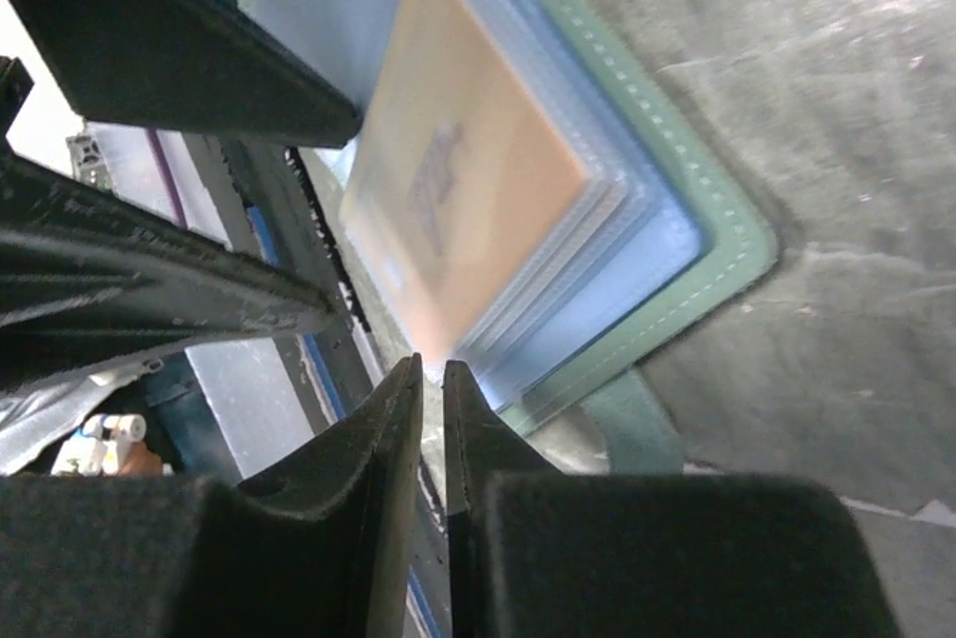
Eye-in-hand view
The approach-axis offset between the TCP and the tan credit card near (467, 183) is 13 millimeters.
